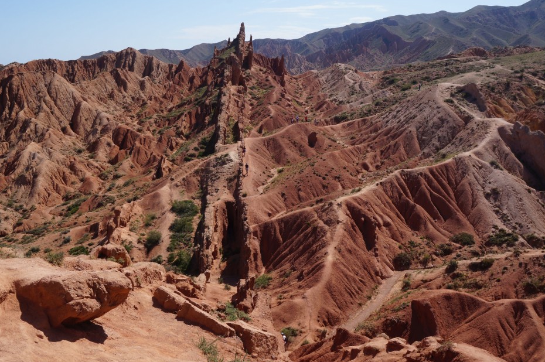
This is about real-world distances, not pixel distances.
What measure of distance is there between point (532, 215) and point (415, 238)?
12.3 meters

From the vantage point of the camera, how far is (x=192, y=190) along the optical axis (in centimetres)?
4822

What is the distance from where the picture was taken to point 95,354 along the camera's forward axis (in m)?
11.2

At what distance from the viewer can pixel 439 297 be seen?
91.7ft

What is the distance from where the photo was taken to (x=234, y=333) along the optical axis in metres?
17.0

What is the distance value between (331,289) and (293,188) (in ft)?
58.2

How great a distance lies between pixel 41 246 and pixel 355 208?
28.4 meters

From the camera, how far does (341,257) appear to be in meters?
36.5

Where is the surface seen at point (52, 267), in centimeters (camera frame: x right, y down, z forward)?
(-670, 263, 1368)

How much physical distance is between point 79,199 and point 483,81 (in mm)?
66839

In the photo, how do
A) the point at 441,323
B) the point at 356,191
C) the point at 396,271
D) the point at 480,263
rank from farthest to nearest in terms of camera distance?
the point at 356,191 > the point at 396,271 > the point at 480,263 > the point at 441,323

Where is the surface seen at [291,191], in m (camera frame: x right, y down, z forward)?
(2.04, 1.17, 49.11)

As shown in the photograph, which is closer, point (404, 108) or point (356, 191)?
point (356, 191)

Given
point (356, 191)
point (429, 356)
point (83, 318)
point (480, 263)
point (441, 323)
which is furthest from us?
point (356, 191)

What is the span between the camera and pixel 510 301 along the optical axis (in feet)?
84.5

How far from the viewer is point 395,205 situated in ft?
150

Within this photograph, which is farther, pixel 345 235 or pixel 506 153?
pixel 506 153

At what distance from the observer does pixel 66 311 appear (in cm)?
1135

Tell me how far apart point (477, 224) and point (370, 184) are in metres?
11.0

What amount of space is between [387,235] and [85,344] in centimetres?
3382

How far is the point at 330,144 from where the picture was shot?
6966 cm

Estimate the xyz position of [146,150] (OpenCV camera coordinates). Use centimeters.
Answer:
(-2145, -525, 7731)

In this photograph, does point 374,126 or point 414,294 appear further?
point 374,126
